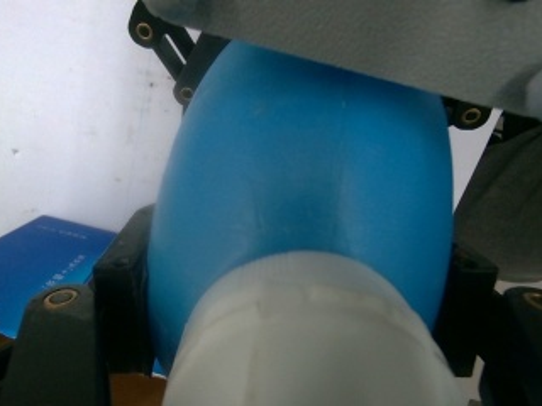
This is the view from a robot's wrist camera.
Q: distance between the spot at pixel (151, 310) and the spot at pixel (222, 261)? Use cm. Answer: The distance is about 2.2 centimeters.
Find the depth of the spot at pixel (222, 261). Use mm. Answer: Close to 67 millimeters.
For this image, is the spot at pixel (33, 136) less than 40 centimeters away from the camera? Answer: Yes
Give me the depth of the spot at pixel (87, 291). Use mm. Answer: Maybe 69 millimeters.
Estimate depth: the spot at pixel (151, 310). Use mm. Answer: 75 millimeters or so.
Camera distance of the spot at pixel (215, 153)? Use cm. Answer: The depth is 6.9 centimeters.
